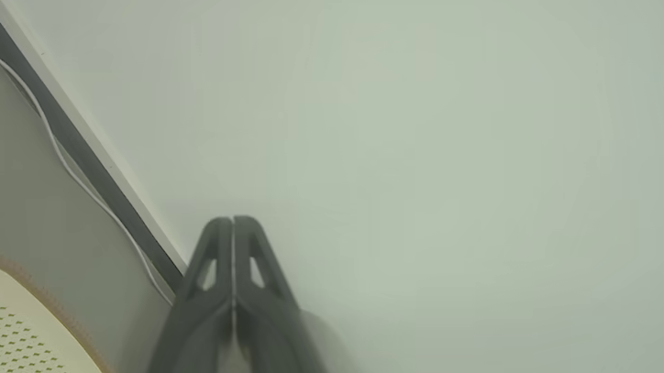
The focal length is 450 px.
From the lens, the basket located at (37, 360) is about 0.449 m away.
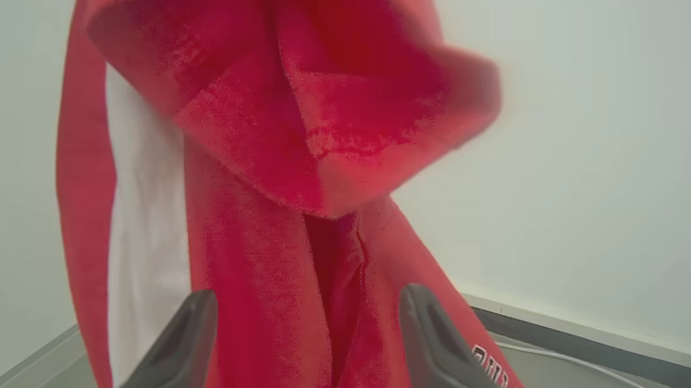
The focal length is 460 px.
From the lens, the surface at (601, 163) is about 0.585 m away.
